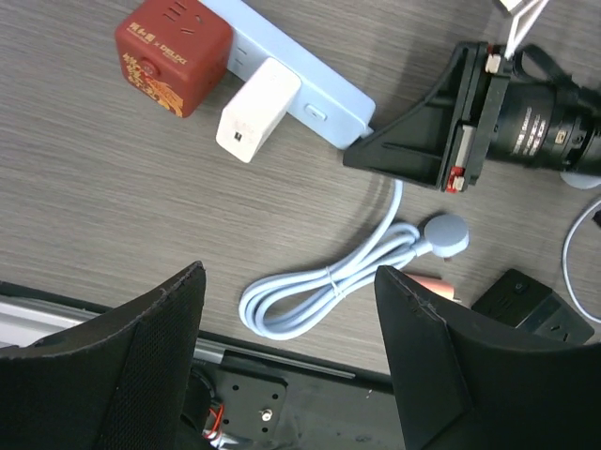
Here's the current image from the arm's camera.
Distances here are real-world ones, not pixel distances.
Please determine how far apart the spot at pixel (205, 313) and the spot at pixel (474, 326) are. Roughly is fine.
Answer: 30cm.
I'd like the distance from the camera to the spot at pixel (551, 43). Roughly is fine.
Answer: 31cm.
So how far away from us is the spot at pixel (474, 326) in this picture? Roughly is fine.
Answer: 8cm.
